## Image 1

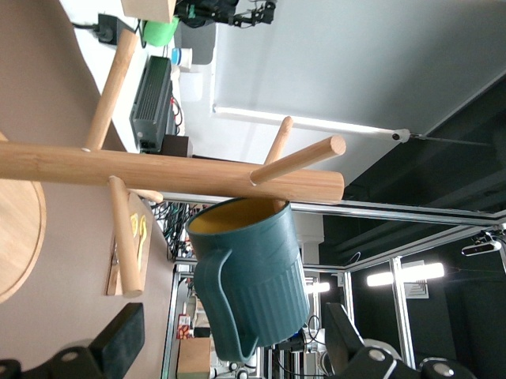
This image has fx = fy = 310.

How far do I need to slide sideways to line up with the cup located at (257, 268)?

Right by 1.1 cm

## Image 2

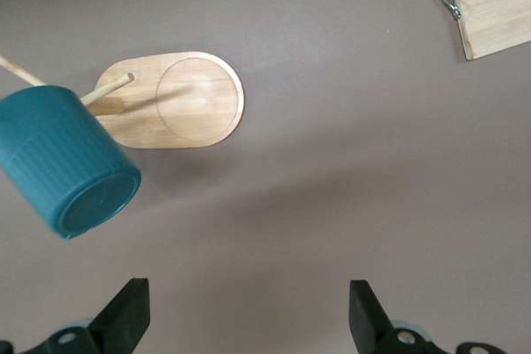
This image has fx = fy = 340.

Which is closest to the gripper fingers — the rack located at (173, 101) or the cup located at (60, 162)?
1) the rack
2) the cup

2

